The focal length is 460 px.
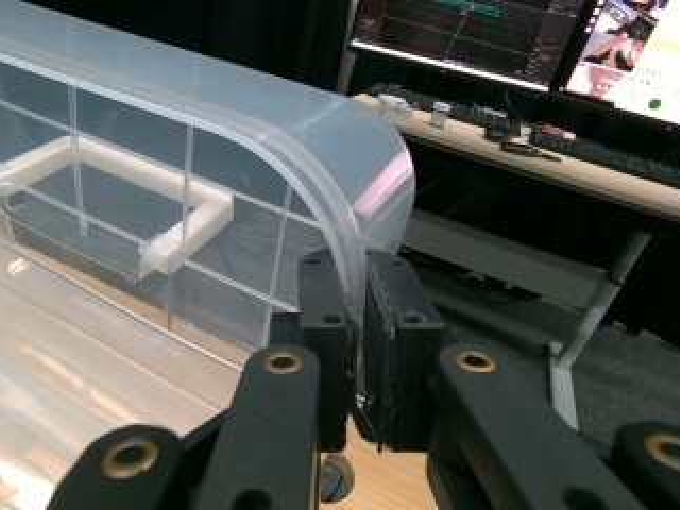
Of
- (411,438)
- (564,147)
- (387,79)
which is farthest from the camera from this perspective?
(387,79)

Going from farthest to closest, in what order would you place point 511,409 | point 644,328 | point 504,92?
point 644,328, point 504,92, point 511,409

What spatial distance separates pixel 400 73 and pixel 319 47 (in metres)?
0.392

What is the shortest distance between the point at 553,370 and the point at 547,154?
0.808 metres

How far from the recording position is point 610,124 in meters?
1.408

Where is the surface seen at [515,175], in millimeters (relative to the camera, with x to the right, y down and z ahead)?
(350, -160, 949)

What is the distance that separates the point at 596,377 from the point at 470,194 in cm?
77.8

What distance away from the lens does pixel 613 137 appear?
55.94 inches

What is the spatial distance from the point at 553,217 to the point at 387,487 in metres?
1.652

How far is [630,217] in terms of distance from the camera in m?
0.915

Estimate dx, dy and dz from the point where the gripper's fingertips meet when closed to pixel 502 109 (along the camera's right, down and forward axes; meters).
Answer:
(0.499, -0.458, 1.347)

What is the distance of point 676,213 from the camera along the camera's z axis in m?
0.929

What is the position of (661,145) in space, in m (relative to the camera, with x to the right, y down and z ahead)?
(0.950, -0.324, 1.420)

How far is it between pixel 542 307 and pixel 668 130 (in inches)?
35.08

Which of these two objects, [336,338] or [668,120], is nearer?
[336,338]

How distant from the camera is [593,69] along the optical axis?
4.271 ft

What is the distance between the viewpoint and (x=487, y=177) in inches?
38.07

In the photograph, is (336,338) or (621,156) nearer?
(336,338)

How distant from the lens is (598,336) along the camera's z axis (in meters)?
1.892

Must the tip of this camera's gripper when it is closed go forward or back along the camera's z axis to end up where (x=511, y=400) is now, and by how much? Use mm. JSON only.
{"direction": "back", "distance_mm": 50}

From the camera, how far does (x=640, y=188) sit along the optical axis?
3.441 feet

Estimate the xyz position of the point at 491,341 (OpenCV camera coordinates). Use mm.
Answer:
(547, 312, 1709)

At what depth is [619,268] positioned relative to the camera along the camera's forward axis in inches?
56.02

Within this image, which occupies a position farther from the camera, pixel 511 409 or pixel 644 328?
pixel 644 328

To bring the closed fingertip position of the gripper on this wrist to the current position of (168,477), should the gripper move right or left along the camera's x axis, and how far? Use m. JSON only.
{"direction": "left", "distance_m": 0.021}

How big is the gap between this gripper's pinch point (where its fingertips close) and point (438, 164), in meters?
0.929

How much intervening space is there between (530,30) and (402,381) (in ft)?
4.915
